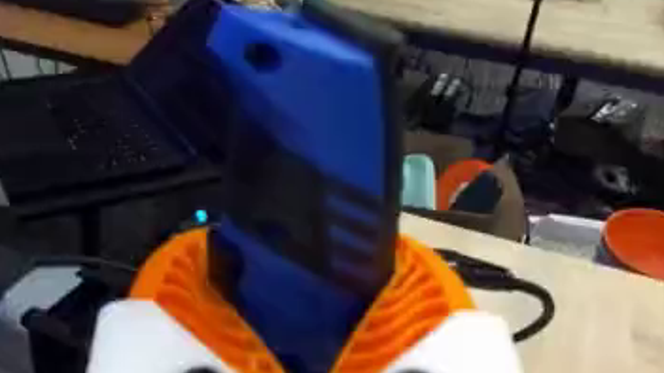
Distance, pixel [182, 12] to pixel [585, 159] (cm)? About 234 centimetres
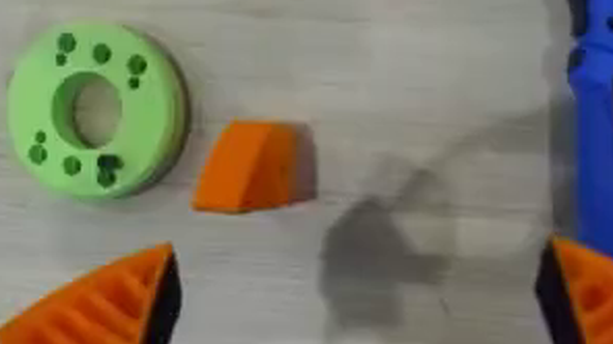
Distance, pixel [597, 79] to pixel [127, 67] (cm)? About 22 centimetres
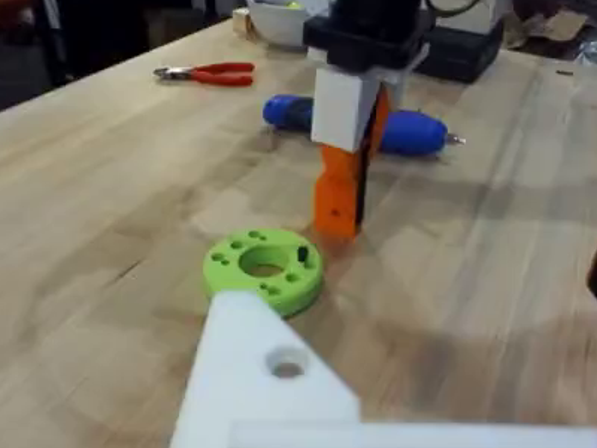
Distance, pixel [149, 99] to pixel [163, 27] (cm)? About 172 centimetres
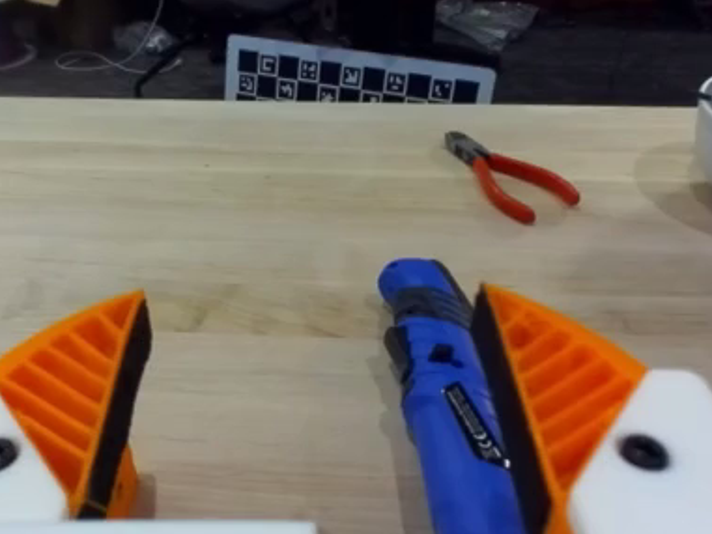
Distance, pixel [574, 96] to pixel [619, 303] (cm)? About 241 centimetres
